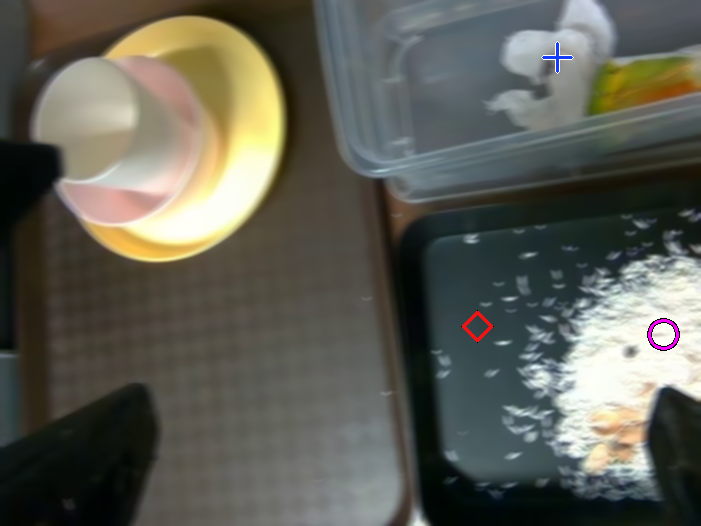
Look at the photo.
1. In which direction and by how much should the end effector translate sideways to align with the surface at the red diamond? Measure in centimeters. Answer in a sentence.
Lining my fingers up with the surface at the red diamond takes a sideways move of 5.1 cm to the right.
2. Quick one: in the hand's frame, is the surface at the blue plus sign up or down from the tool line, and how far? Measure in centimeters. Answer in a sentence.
In the wrist camera image, the vertical offset of the surface at the blue plus sign from the gripper's pointing line is 5.1 cm up.
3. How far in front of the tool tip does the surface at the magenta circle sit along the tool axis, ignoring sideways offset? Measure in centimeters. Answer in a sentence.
To be level with the surface at the magenta circle, the gripper must still advance 17.2 cm.
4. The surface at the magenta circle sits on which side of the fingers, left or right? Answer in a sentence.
From the hand's current position, the surface at the magenta circle is to the right.
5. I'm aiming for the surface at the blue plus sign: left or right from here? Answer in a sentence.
The lateral correction needed for the surface at the blue plus sign is to the right.
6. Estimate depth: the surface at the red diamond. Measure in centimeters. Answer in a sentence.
The surface at the red diamond lies at roughly 31.6 cm from the camera.
